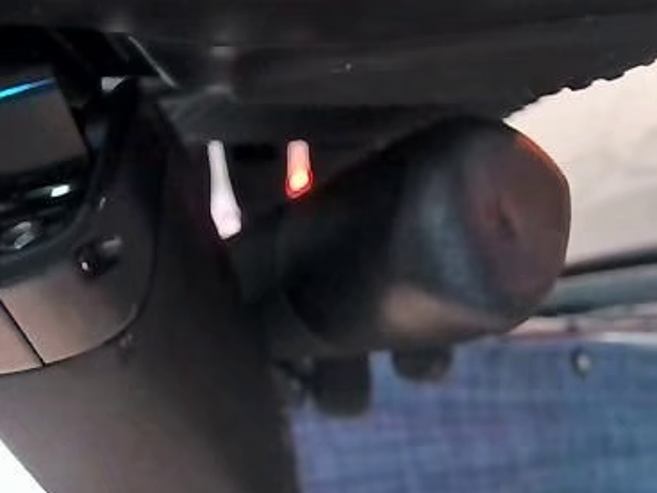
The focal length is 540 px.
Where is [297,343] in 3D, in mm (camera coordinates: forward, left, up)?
(87, 5, -16)

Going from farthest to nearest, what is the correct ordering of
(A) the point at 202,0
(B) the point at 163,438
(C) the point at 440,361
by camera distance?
1. (C) the point at 440,361
2. (B) the point at 163,438
3. (A) the point at 202,0

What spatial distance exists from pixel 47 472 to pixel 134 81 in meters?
0.051

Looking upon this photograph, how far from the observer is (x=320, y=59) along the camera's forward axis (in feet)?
0.174

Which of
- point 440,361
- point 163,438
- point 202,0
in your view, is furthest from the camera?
point 440,361

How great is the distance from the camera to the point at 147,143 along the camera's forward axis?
0.202 ft

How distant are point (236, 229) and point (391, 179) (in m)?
0.038

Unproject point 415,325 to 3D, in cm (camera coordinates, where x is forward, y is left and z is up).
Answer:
(7.3, -1.2, -1.1)

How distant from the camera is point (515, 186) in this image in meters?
0.071

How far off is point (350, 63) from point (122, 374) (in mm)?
40

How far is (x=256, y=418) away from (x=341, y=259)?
0.026 metres

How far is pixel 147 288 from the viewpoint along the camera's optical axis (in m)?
0.057

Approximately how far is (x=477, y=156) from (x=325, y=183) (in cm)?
2.4

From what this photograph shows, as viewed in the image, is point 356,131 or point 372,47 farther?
point 356,131

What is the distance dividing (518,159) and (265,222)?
0.129ft

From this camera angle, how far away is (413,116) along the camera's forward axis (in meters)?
0.072

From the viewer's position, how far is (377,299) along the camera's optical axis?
7.3 centimetres

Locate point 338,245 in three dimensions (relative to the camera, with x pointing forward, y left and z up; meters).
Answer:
(0.077, -0.001, 0.000)

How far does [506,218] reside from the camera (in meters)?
0.070

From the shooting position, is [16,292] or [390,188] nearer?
[16,292]

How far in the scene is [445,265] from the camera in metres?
0.068

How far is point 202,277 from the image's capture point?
0.214 ft

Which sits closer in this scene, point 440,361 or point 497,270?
point 497,270
